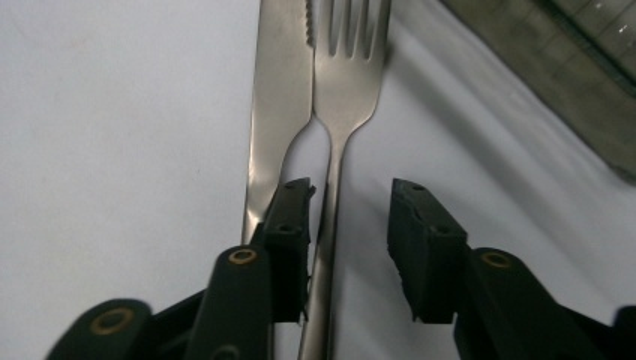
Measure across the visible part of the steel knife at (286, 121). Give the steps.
True span ≈ 2.0 cm
Edges: (251, 119), (306, 123)
Span in the image = √((306 - 251)² + (123 - 119)²) = 55 px
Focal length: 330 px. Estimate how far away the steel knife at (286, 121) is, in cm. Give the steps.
Distance = focal length · true span / span in the image = 330 · 2.0 / 55 = 12.0 cm
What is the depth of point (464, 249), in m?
0.069
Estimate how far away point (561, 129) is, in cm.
10.9
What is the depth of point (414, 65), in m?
0.112
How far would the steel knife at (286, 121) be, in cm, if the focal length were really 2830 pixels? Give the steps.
Distance = focal length · true span / span in the image = 2830 · 2.0 / 55 = 102.9 cm
